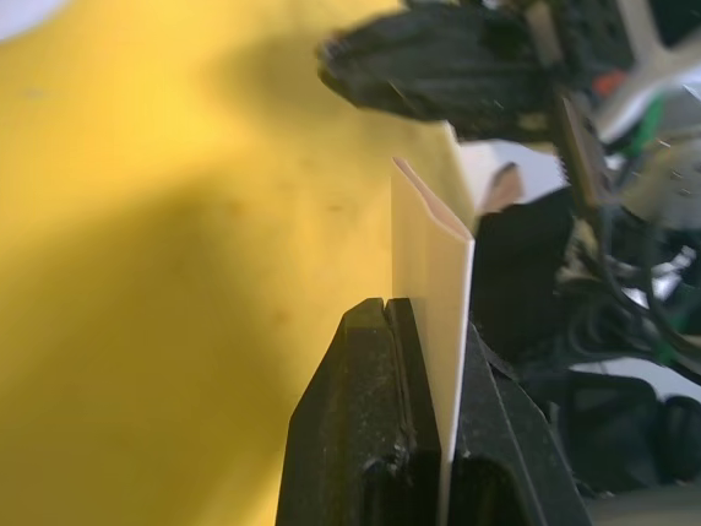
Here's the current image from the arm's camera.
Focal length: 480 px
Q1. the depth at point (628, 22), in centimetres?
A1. approx. 14.9 cm

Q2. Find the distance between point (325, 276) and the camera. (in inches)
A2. approx. 7.3 in

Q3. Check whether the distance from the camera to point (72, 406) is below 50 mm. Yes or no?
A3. no

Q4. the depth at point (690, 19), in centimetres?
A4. approx. 13.9 cm

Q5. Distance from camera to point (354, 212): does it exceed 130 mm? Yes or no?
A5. yes

